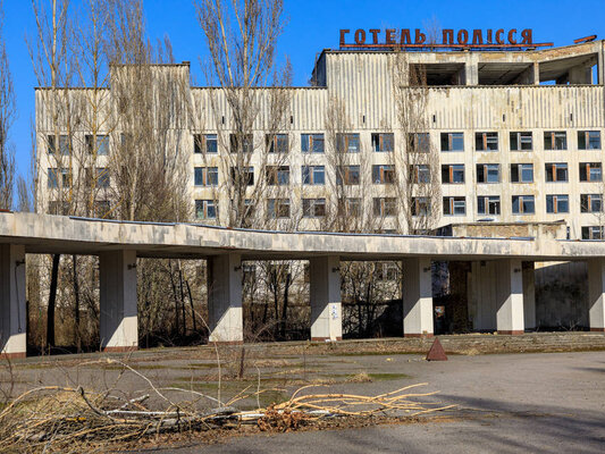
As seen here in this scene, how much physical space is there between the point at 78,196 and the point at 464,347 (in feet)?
56.9

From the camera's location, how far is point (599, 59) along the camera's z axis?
53304 millimetres

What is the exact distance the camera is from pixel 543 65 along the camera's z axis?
5456 cm

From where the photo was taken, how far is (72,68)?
34.8 m

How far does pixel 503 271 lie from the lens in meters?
34.1

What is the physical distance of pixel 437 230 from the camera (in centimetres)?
4145

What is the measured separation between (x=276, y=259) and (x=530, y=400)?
20574 millimetres

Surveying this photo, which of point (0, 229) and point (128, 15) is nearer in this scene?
point (0, 229)

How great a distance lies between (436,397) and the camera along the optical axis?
13597mm

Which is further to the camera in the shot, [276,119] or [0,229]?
[276,119]

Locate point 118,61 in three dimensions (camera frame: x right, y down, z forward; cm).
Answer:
(-827, -743, 3686)

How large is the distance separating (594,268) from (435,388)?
74.4ft

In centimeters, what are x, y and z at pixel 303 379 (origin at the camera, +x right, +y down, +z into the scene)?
(2, 307, 1647)

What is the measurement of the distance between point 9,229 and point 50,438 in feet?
41.2

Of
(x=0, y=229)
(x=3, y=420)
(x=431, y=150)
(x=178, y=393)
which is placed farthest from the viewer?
(x=431, y=150)

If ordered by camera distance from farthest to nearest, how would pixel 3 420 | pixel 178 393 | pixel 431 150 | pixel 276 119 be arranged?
1. pixel 431 150
2. pixel 276 119
3. pixel 178 393
4. pixel 3 420

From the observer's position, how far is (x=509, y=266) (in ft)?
111

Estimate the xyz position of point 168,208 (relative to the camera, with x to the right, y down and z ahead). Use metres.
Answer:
(-6.11, -0.85, 37.39)

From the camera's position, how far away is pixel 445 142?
171ft

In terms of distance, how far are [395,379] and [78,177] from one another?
22102 mm

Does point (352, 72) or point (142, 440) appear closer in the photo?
point (142, 440)

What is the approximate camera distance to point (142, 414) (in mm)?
9629

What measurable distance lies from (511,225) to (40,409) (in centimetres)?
3065
